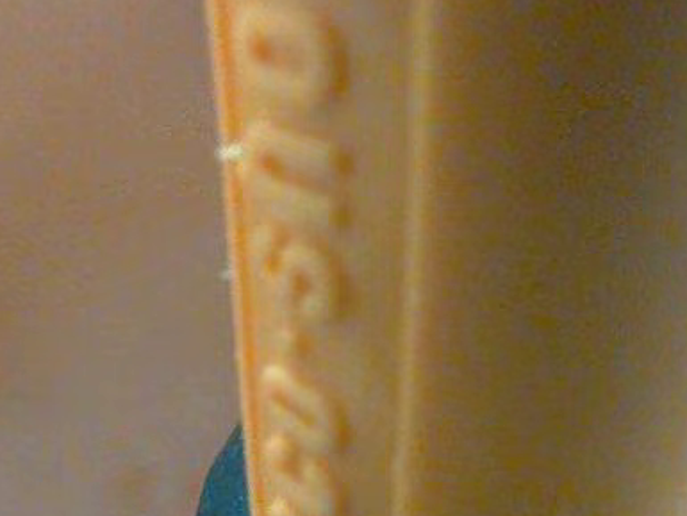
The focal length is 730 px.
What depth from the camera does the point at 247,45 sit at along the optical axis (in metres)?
0.051

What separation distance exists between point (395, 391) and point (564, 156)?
21 mm

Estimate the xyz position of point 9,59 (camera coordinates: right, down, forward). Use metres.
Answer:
(-0.264, -0.157, 0.578)

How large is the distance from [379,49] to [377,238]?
0.041 ft

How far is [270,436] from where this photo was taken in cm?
6.3

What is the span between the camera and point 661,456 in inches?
2.15

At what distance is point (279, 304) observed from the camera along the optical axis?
0.057 metres

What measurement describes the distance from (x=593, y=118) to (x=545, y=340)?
0.015 meters

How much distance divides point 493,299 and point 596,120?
0.52 inches

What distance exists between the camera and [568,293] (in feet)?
0.161

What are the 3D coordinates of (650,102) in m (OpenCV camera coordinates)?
(0.018, -0.009, 0.044)

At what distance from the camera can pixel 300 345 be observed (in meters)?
0.057

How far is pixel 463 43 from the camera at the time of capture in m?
0.044

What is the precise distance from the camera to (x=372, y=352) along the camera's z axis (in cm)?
5.4

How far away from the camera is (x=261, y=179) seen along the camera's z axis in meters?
0.054

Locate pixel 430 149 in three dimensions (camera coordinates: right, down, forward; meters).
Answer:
(0.005, -0.007, 0.046)

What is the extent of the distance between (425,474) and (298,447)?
0.038 feet
